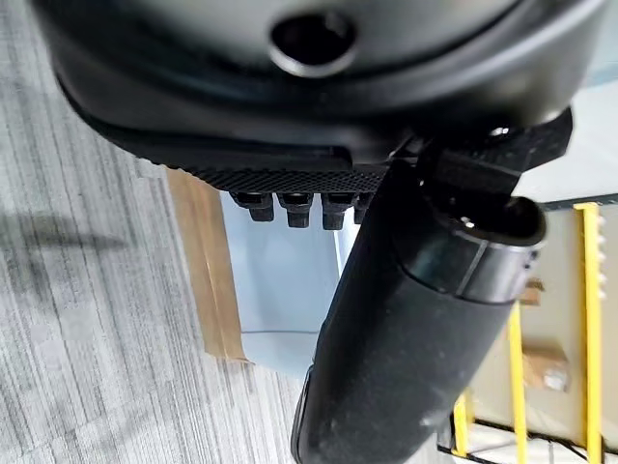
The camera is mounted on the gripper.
From this vantage point, how far off is point column 73, row 86? Answer: Approximately 5.1 centimetres
Point column 170, row 249 is it farther from camera than point column 504, row 275? (yes/no) Answer: Yes
Less than 80 centimetres between the lens and point column 253, row 304? (yes/no) Answer: Yes
how far away is point column 73, row 86 from point column 367, row 354 Answer: Approximately 8.0 centimetres
How far away from the viewer does point column 367, row 354 sit? Answer: Approximately 7.2 centimetres
